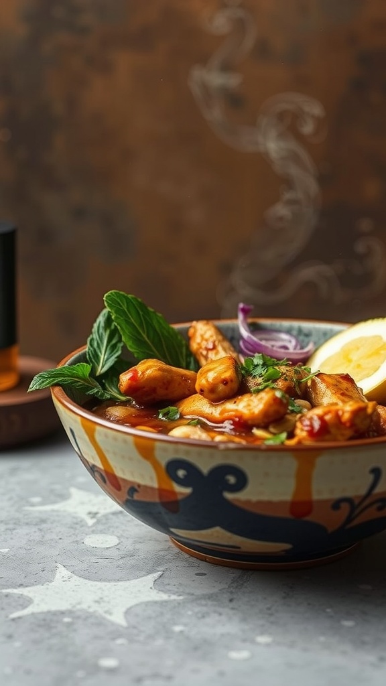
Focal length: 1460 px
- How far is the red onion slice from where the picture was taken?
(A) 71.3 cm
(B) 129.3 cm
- A
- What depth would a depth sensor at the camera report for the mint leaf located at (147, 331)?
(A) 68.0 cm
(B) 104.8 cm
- A
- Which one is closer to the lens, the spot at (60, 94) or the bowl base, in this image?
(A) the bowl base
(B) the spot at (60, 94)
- A
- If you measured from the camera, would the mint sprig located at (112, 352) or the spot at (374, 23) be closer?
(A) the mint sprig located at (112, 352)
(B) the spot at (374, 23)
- A
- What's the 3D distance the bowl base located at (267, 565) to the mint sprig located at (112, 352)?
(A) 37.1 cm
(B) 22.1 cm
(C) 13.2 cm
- C
